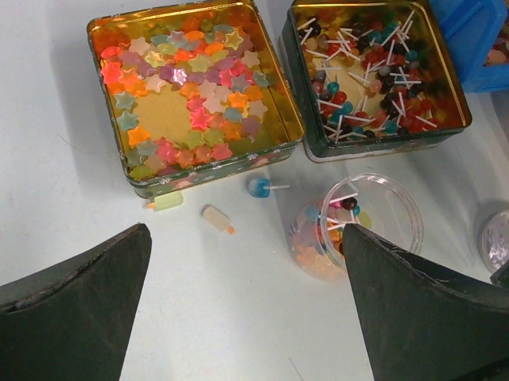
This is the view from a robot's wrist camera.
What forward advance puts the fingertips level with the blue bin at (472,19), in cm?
~27.8 cm
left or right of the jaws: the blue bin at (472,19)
right
